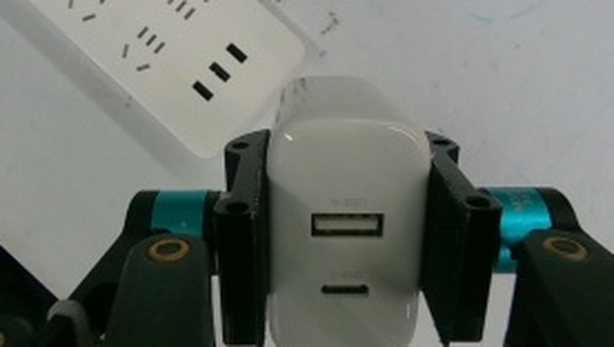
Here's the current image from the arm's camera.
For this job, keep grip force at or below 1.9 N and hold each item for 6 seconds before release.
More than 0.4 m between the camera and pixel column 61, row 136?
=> Nope
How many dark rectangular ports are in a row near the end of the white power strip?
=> Three
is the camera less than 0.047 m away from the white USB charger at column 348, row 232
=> Nope
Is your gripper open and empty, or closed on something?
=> Closed on a white charger
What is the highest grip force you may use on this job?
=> 1.9 N
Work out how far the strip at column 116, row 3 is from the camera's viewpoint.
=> The strip at column 116, row 3 sits about 0.260 m away.
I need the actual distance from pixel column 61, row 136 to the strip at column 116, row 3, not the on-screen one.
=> Looks like 0.093 m.
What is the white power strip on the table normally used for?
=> It is used to supply electricity to several devices from one wall outlet.
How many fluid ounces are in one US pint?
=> 16 fluid ounces
